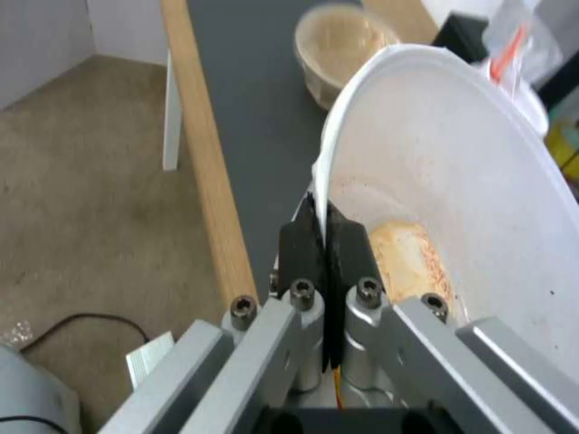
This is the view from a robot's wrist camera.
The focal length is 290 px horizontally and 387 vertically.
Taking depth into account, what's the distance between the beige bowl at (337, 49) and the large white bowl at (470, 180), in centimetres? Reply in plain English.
Between the beige bowl at (337, 49) and the large white bowl at (470, 180), the distance is 34.6 centimetres.
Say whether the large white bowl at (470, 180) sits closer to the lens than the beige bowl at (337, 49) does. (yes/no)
Yes.
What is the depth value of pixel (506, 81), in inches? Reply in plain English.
Pixel (506, 81) lies at roughly 10.7 inches from the camera.
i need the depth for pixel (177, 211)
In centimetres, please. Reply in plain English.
Measured from the camera, pixel (177, 211) is 117.5 centimetres away.
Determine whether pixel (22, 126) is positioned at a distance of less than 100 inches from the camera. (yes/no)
Yes.
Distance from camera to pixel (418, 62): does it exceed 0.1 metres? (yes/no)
Yes.
